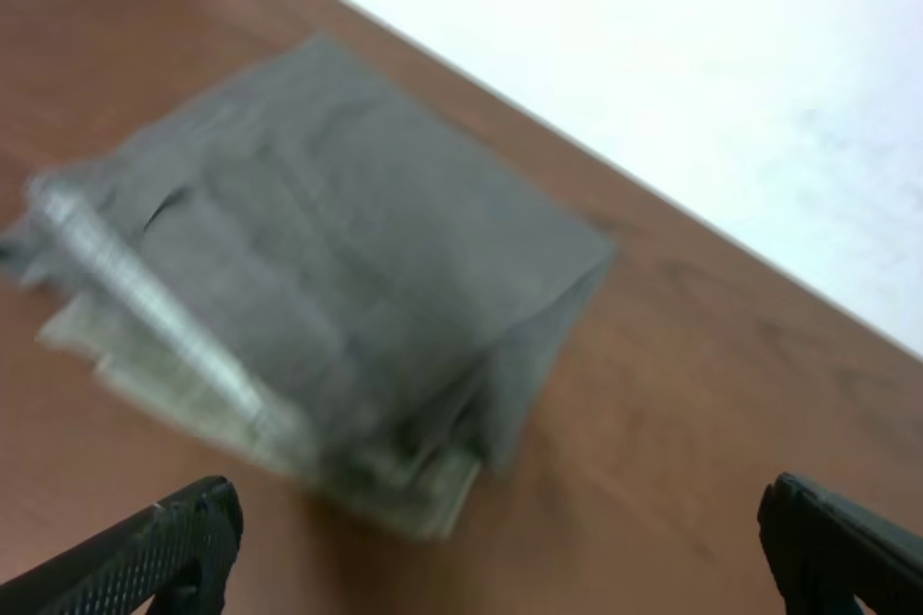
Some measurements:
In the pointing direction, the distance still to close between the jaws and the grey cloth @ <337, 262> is 24 cm.
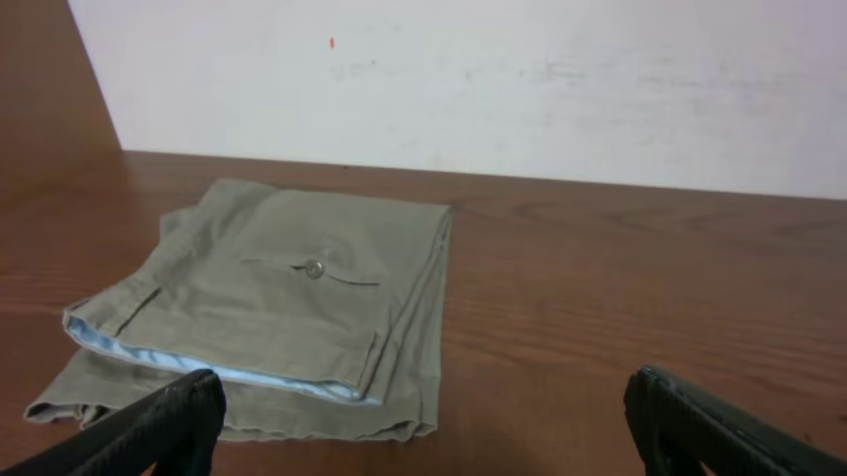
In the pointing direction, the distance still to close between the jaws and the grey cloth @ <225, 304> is 20 cm.
